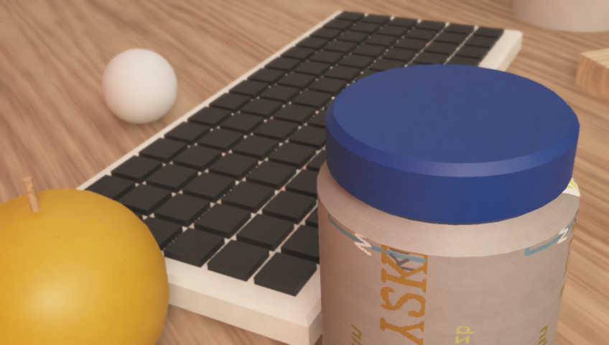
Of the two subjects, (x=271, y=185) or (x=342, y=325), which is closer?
(x=342, y=325)

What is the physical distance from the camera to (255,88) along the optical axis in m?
0.384

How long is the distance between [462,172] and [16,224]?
124 millimetres

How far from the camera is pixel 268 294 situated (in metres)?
0.240

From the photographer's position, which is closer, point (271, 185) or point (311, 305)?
point (311, 305)

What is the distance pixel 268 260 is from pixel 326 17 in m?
0.326

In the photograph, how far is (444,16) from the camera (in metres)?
0.531

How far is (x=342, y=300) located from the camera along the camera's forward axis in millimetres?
175

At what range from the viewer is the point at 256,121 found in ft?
1.144

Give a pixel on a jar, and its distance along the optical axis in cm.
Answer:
(446, 208), 14.8 cm

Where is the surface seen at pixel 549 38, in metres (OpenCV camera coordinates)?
(0.165, -0.090, 0.482)

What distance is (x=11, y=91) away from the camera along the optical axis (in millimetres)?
439

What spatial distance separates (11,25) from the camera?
0.554 meters

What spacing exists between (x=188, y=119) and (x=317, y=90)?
71mm

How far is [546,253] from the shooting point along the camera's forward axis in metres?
0.157

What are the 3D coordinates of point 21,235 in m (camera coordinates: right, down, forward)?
(-0.077, 0.017, 0.194)
